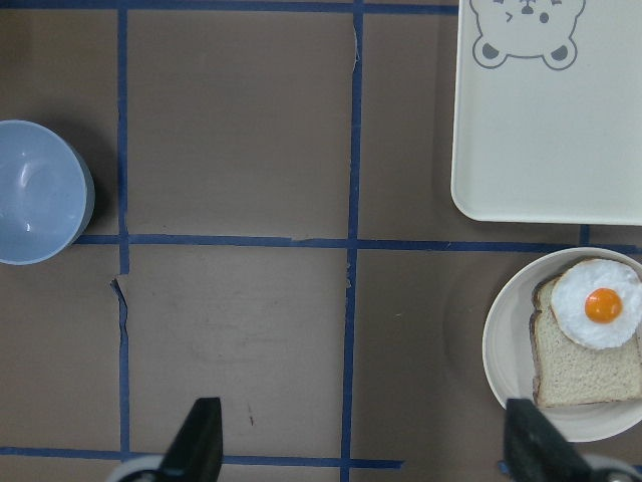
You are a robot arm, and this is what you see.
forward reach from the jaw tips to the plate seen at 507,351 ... 318 mm
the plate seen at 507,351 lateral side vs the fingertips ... Right
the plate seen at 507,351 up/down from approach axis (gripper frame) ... Down 92 mm
